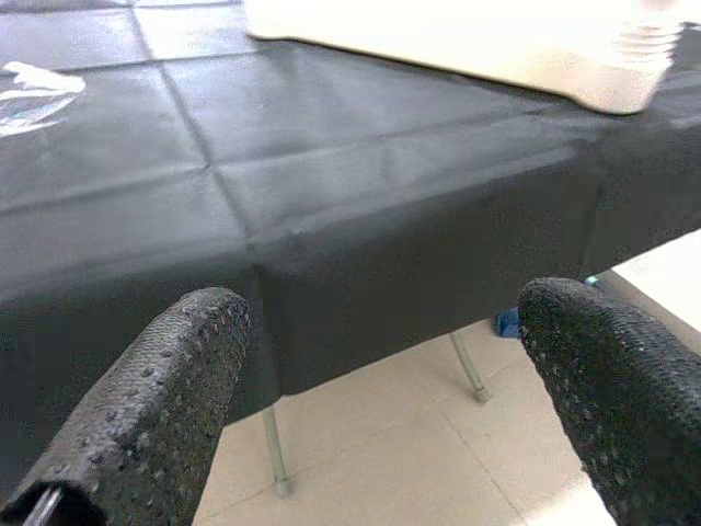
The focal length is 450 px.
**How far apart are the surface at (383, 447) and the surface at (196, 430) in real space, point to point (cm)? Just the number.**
87.2

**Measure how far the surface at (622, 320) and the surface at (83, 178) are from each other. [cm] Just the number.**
27.0

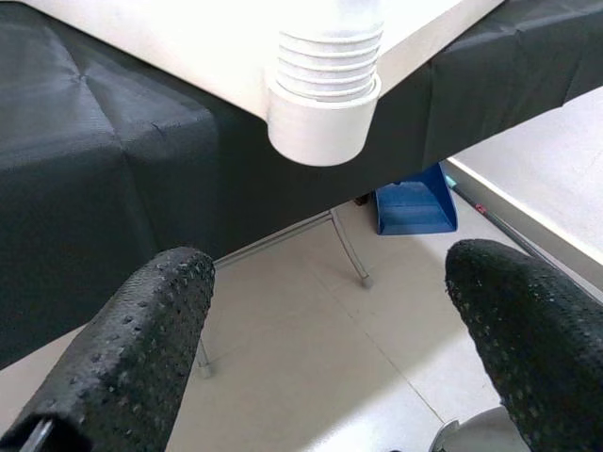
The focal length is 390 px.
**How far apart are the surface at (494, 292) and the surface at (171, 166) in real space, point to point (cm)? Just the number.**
19.3

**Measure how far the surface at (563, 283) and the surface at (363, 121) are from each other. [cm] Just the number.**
14.8

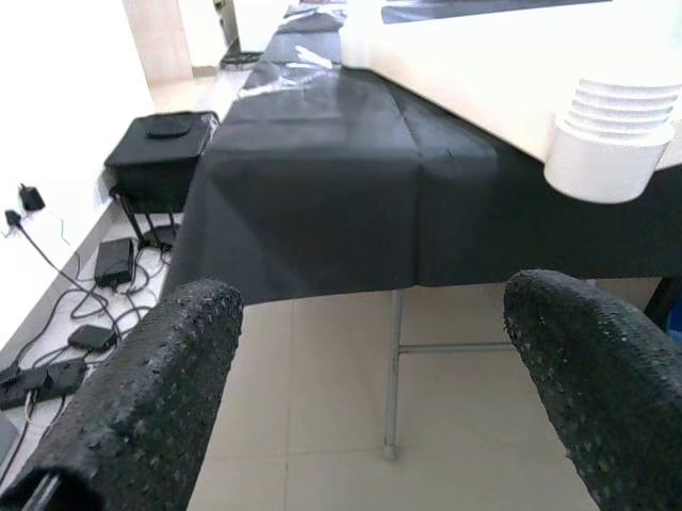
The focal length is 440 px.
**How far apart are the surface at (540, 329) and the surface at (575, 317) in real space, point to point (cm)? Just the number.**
1.0

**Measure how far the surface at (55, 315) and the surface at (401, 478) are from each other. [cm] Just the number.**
105.0

